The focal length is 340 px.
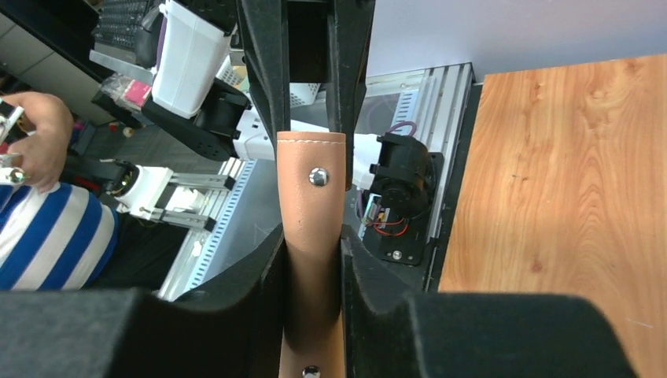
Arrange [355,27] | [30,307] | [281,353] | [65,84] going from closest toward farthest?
1. [30,307]
2. [281,353]
3. [355,27]
4. [65,84]

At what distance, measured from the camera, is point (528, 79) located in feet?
1.86

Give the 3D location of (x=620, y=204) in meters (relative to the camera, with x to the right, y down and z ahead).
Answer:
(0.359, 0.021, 0.415)

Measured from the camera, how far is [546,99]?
0.53 m

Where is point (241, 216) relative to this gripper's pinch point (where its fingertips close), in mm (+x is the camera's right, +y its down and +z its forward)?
(-194, 47, 608)

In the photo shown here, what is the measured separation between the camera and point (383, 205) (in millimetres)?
486

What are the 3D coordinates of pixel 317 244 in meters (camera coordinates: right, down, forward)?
(-0.004, 0.020, 0.117)

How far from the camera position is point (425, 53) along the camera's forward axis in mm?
661

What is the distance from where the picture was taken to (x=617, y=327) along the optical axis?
36.1 centimetres

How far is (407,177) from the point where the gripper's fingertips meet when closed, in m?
0.30

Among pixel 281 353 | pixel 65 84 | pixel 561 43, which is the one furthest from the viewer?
pixel 65 84

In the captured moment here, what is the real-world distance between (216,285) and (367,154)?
380 millimetres

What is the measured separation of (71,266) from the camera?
34.32 inches

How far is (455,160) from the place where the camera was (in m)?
0.57

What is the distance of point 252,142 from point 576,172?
0.44 m

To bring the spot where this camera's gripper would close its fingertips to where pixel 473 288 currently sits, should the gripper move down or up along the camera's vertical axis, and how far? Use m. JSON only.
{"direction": "down", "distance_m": 0.116}

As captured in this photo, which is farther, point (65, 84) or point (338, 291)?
point (65, 84)

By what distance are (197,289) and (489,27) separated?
2.120 feet

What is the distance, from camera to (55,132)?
0.78 meters

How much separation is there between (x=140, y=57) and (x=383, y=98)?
45.0 centimetres

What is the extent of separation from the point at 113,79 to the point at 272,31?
151.50 inches

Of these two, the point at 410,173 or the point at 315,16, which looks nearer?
the point at 315,16

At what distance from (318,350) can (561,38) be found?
63.6cm

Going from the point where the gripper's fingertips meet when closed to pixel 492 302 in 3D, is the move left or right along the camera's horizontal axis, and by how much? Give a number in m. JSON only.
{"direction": "right", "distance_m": 0.022}

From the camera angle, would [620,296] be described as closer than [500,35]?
Yes

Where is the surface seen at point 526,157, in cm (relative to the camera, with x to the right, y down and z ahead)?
(29.3, -4.5, 50.3)

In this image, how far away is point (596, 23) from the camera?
0.50 metres
